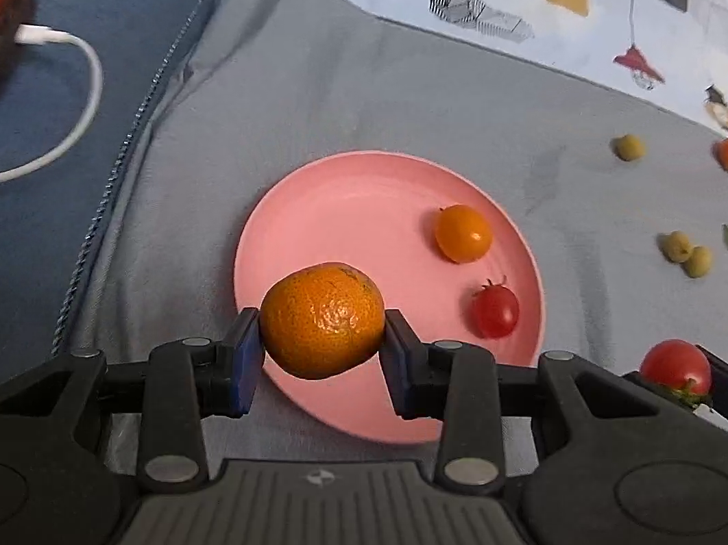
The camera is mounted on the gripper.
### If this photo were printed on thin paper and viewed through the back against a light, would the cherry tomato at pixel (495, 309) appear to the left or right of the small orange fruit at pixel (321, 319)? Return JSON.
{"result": "left"}

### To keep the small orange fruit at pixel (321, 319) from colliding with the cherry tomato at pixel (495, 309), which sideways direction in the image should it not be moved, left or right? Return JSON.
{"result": "right"}

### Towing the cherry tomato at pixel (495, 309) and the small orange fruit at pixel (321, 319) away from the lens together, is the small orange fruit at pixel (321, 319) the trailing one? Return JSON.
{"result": "yes"}

